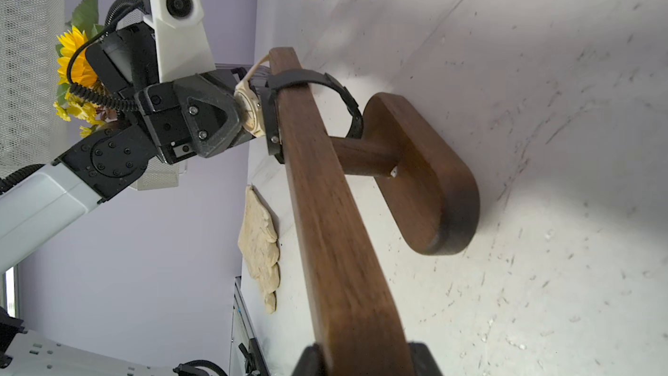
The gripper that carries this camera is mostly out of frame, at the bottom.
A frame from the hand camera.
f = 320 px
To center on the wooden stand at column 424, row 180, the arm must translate right.
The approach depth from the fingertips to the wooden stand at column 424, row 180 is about 3.9 inches.
